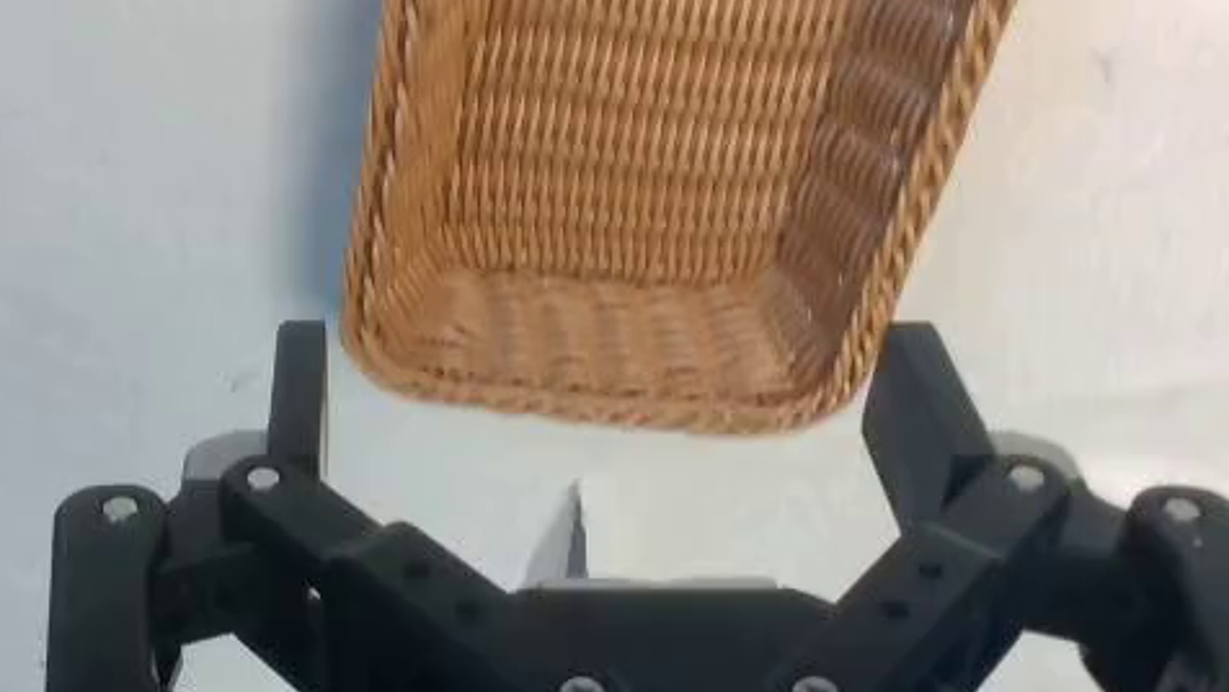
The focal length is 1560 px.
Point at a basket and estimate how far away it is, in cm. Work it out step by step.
Position in the image: (664, 138)
Opposite edges: (362, 174), (946, 174)
Apparent size = 946 - 362 = 584 px
Physical size: about 19.2 cm
Depth = focal length * physical size / apparent size = 1560 * 19.2 / 584 = 51.3 cm
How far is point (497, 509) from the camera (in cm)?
70.5
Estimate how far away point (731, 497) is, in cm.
69.5
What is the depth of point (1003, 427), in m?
0.663
